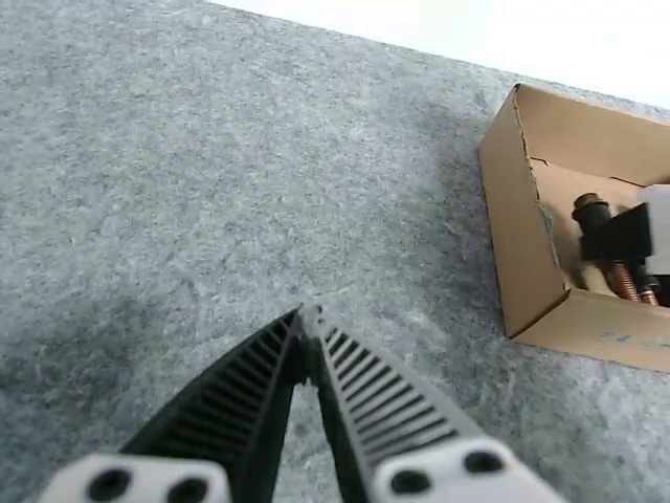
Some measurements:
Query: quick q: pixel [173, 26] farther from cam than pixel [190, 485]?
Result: Yes.
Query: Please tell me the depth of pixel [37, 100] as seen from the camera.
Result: Pixel [37, 100] appears at a camera distance of 0.261 m.
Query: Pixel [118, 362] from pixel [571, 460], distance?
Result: Pixel [571, 460] lies at a distance from pixel [118, 362] of about 0.198 m.
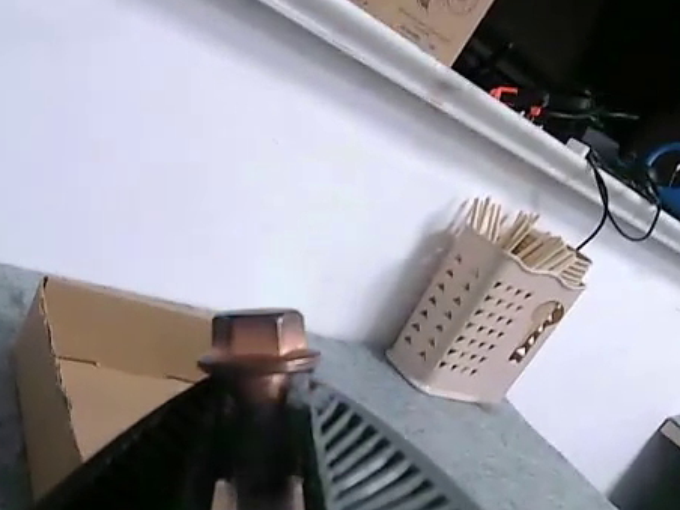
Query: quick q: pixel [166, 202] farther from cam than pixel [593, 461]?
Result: No.
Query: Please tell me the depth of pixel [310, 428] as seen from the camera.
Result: Pixel [310, 428] appears at a camera distance of 0.109 m.
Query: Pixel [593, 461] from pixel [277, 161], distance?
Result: Pixel [277, 161] lies at a distance from pixel [593, 461] of about 0.793 m.
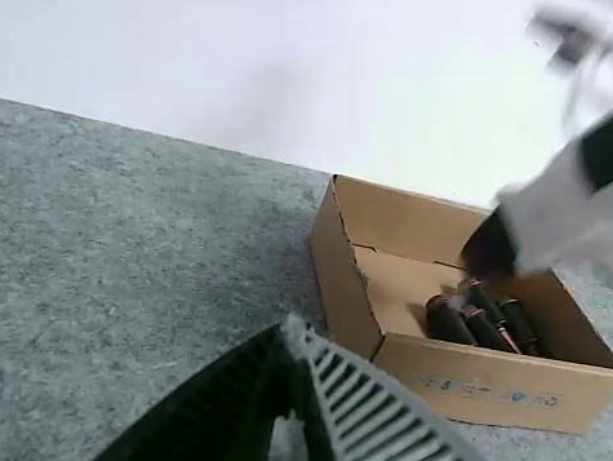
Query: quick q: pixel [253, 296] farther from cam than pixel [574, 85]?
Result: No.
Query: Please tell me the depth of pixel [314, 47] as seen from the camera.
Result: Pixel [314, 47] appears at a camera distance of 0.441 m.
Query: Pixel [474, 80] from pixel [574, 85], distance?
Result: Pixel [574, 85] lies at a distance from pixel [474, 80] of about 0.095 m.
